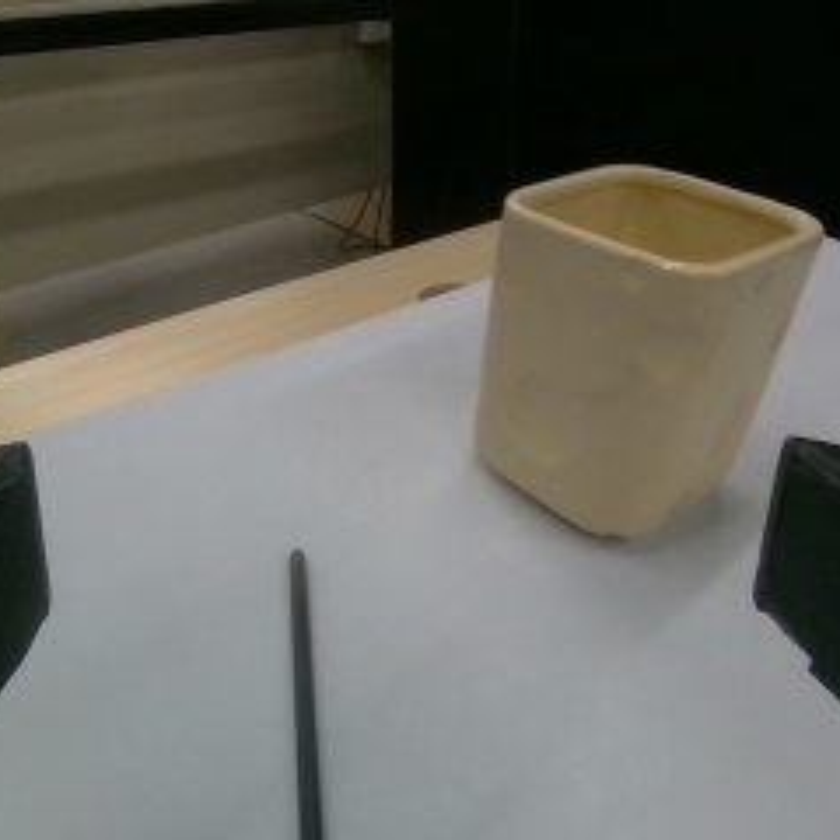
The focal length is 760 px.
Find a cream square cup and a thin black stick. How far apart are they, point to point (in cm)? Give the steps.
Cream square cup: at (652, 260), depth ≈ 21.3 cm
Thin black stick: at (306, 750), depth ≈ 20.5 cm
Difference across the image ≈ 16.6 cm
Depth difference = 21.3 − 20.5 = 0.8 cm
Total distance = √(difference across the image² + depth difference²) = √(16.6² + 0.8²) = 16.6 cm
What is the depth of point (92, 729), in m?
0.212
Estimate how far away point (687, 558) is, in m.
0.269
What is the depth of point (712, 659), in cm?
23.3
